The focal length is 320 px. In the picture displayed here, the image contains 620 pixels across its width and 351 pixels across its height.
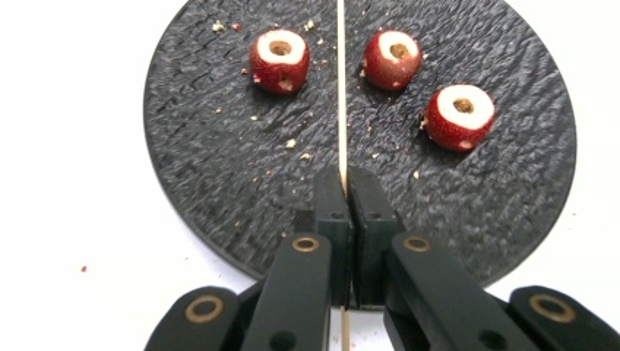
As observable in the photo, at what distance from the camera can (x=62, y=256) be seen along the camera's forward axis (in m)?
0.139

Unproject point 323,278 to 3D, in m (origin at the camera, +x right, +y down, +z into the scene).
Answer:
(0.003, 0.020, 0.061)

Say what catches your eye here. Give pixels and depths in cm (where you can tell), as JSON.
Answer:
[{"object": "thin wooden skewer", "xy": [342, 88]}, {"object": "round black plate", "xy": [221, 182], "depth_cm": 13.7}]

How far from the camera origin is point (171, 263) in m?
0.140

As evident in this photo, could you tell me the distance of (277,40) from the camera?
153mm

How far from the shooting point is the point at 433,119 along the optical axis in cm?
14.7

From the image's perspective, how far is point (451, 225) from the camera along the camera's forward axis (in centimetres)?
13.9

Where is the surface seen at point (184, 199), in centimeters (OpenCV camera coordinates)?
(-5.1, 1.0, 12.9)

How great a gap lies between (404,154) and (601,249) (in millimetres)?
106

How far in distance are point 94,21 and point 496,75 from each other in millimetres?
234

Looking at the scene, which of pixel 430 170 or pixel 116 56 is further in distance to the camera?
pixel 116 56

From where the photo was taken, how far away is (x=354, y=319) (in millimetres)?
129

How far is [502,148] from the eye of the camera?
0.155m

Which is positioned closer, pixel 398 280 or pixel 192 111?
pixel 398 280

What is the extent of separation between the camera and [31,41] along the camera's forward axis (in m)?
0.181

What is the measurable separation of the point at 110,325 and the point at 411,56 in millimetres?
182

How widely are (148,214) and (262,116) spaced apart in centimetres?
7.1

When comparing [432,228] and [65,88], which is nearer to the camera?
[432,228]
